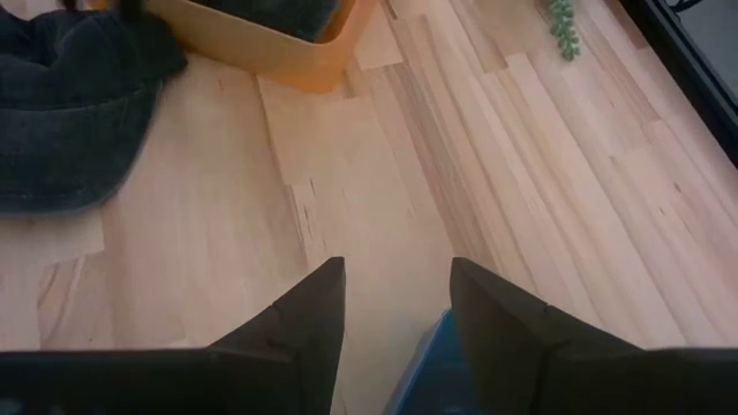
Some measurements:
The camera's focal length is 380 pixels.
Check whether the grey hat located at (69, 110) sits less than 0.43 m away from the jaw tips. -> Yes
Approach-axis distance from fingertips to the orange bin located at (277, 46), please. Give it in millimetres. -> 225 mm from the fingertips.
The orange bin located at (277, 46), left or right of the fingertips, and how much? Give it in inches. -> From here, 3.2 in left.
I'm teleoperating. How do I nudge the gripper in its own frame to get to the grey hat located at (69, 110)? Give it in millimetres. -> Move 229 mm left, 28 mm up and 184 mm forward.
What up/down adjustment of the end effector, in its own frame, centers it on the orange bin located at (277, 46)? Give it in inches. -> The gripper should go 2.9 in up.
